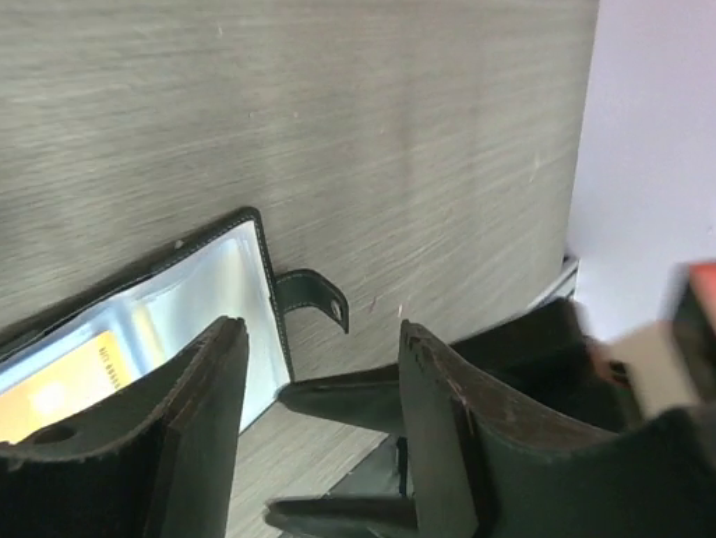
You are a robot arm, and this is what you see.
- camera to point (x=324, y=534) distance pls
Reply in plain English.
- Along the camera's viewing axis, point (x=324, y=534) is 190 mm out.
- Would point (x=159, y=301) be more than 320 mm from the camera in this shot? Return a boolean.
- False
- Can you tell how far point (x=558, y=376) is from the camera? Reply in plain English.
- The camera's distance to point (x=558, y=376) comes out to 211 mm.
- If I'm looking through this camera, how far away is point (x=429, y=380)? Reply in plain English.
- The camera sees point (x=429, y=380) at a depth of 106 mm.
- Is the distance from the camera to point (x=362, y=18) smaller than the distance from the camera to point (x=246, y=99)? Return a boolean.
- False
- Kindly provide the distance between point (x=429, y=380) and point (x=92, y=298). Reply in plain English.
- The estimated distance from point (x=92, y=298) to point (x=429, y=380) is 133 mm.
